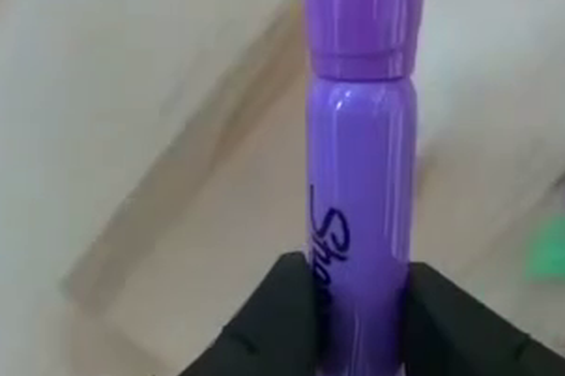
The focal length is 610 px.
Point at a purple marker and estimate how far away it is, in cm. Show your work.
Location: (360, 120)
Edge pixels: (309, 186), (412, 186)
Span in the image = 412 - 309 = 103 px
True span ~ 1.5 cm
Distance = focal length * true span / span in the image = 610 * 1.5 / 103 = 8.9 cm
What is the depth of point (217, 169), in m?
0.134
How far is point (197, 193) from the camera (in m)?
0.135
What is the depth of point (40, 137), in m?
0.129
